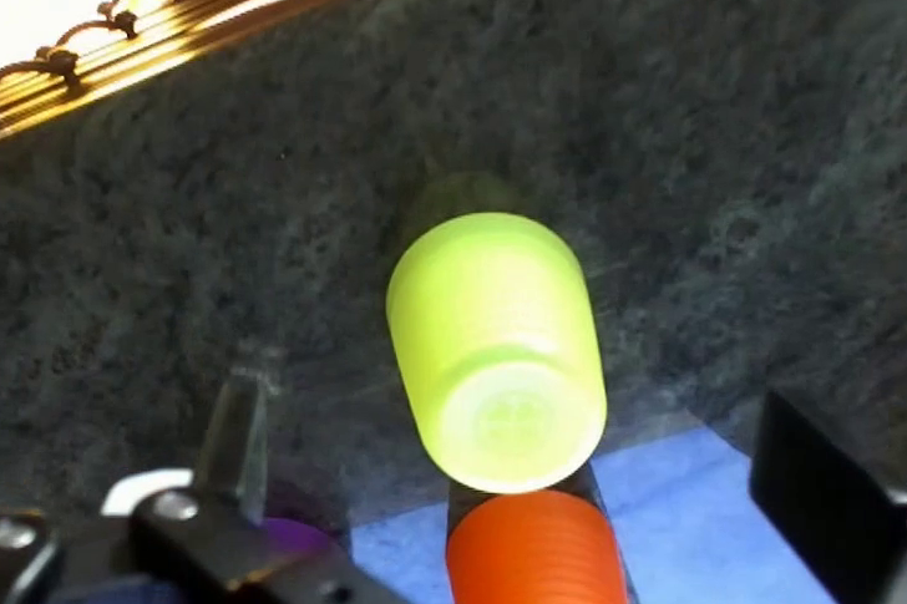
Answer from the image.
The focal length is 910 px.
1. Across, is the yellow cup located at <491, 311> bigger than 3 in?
No.
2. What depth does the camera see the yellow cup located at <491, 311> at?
28.0 cm.
